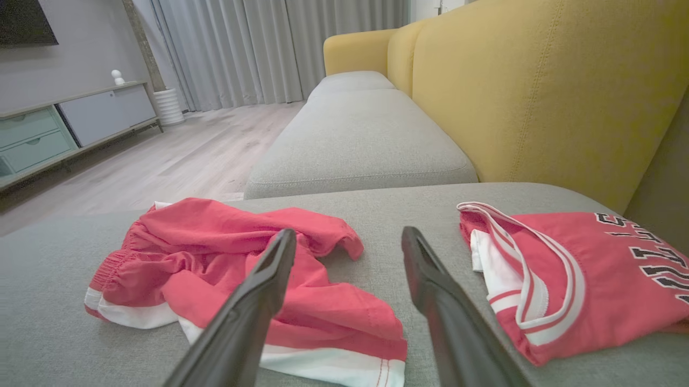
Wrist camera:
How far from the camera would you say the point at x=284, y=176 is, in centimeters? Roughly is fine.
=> approximately 61 centimeters
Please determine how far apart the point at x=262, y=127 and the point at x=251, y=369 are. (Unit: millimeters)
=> approximately 2604 millimeters
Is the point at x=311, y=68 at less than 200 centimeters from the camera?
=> nope
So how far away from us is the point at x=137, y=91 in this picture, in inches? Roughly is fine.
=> approximately 93 inches
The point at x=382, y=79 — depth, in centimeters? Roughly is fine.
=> approximately 182 centimeters
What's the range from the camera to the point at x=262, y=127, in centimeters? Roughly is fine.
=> approximately 242 centimeters
